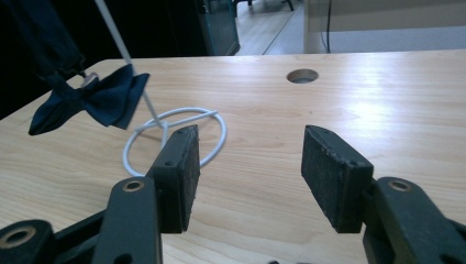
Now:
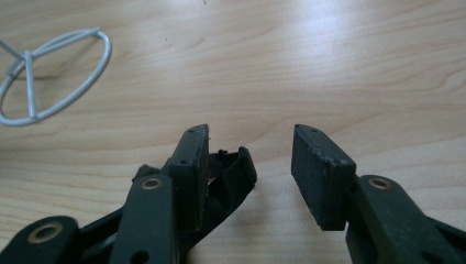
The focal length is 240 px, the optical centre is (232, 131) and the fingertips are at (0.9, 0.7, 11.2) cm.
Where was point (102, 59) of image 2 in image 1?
[221, 139]
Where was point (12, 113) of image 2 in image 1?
[137, 166]
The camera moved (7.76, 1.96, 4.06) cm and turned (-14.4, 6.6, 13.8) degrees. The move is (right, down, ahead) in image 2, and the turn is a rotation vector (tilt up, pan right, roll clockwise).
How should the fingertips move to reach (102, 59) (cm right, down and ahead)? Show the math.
In image 1: (221, 139)
Lens distortion: small
With the camera's turn undone = (221, 139) rotated by (14.4, -6.6, -13.8) degrees = (187, 84)
Disparity in x = 187 − 102 = 85 px
Pixels from centre = 187 − 232 = -45 px
Depth = (focal length × move right − pixels from centre × move ahead) / disparity = (240 × 7.76 − (-45) × 4.06) / 85 = (1862.4 − (-182.7)) / 85 = 2045.1 / 85 = 24.1 cm
Right of the camera = (x − centre x) × depth / focal length = (102 − 232) × 24.1 / 240 = -13.1 cm
Down from the camera = (y − centre y) × depth / focal length = (59 − 131) × 24.1 / 240 = -7.2 cm
From the fingertips = (right, down, depth) − fingertips = (-13.1, -7.2, 24.1) − (0.9, 0.7, 11.2) = (-14.0, -7.9, 12.9) cm
Is that point where the fingertips would close? no
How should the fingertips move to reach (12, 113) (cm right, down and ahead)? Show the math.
In image 1: (137, 166)
Lens distortion: small
With the camera's turn undone = (137, 166) rotated by (14.4, -6.6, -13.8) degrees = (110, 132)
Disparity in x = 110 − 12 = 98 px
Pixels from centre = 110 − 232 = -122 px
Depth = (focal length × move right − pixels from centre × move ahead) / disparity = (240 × 7.76 − (-122) × 4.06) / 98 = (1862.4 − (-495.32)) / 98 = 2357.72 / 98 = 24.1 cm
Right of the camera ≈ -22.3 cm
Down from the camera ≈ -1.8 cm
From the fingertips = (right, down, depth) − fingertips = (-22.3, -1.8, 24.1) − (0.9, 0.7, 11.2) = (-23.2, -2.5, 12.9) cm
Is that point where the fingertips would close? no
